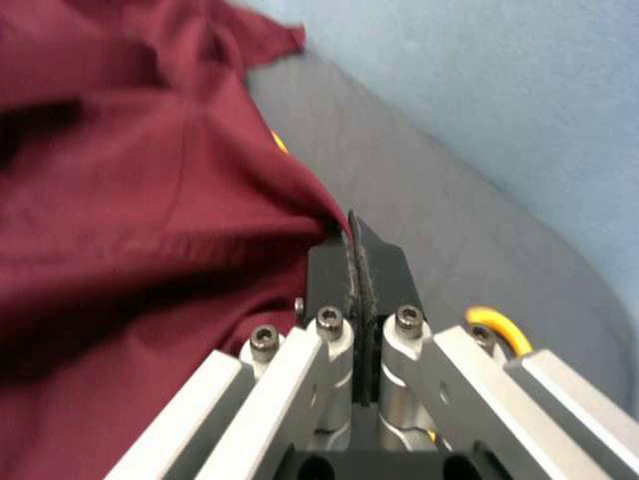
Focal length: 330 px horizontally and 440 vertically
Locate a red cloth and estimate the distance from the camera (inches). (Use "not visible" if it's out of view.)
(150, 180), 8.7 in
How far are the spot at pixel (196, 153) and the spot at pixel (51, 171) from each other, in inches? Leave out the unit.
3.7
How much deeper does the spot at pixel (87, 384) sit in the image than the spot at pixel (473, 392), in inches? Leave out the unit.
3.9
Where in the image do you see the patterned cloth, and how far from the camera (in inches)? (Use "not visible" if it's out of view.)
not visible
